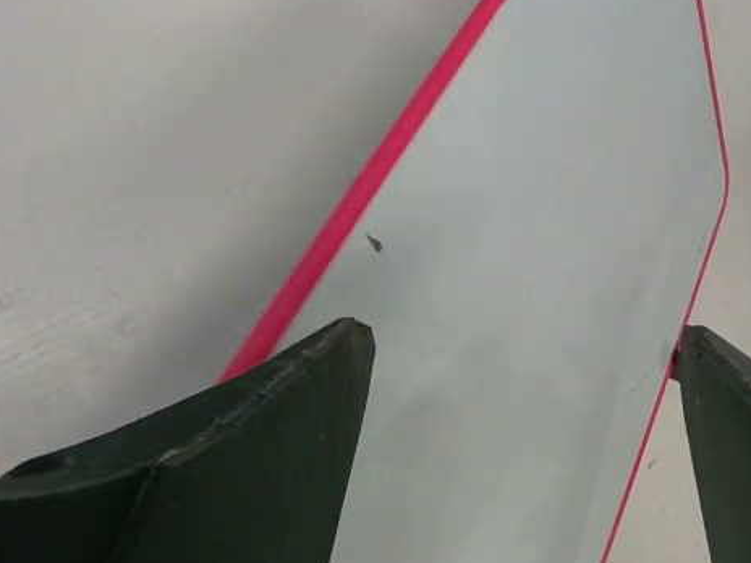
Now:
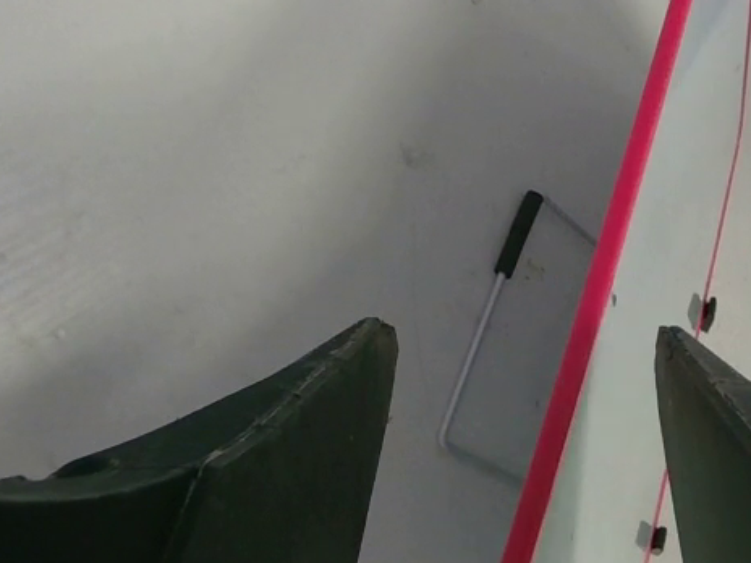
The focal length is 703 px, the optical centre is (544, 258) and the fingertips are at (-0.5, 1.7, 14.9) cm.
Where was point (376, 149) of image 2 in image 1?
[322, 177]
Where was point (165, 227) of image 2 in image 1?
[113, 227]
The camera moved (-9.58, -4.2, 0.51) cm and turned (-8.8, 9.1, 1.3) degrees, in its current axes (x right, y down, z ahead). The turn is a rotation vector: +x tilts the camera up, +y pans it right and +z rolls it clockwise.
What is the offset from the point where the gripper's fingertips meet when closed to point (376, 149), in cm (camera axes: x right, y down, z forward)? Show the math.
Same point in image 1: (322, 177)
Lens distortion: small
Without the rotation = (322, 177) rotated by (8.8, -9.1, -1.3) degrees = (179, 62)
Shift in x = 179 − 376 = -197 px
Pixels from centre = 179 − 544 = -365 px
Depth = (focal length × move right − pixels from centre × move ahead) / shift = (703 × (-9.58) − (-365) × 0.51) / (-197) = (-6734.74 − (-186.15)) / (-197) = -6548.59 / (-197) = 33.2 cm
Right of the camera = (x − centre x) × depth / focal length = (376 − 544) × 33.2 / 703 = -7.9 cm
Down from the camera = (y − centre y) × depth / focal length = (149 − 258) × 33.2 / 703 = -5.1 cm
From the fingertips = (right, down, depth) − fingertips = (-7.9, -5.1, 33.2) − (-0.5, 1.7, 14.9) = (-7.4, -6.8, 18.3) cm
Between the fingers? no
